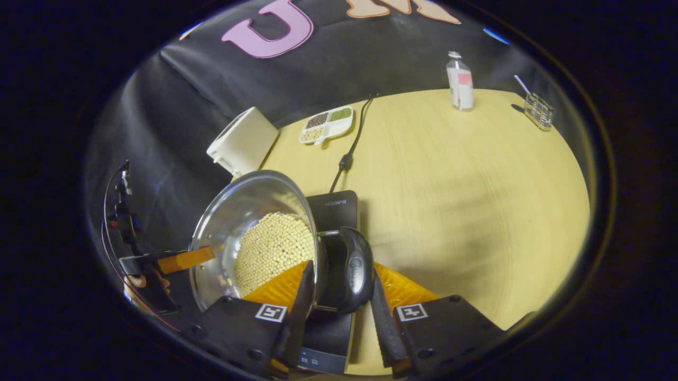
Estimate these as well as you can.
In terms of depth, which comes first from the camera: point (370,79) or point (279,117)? point (370,79)
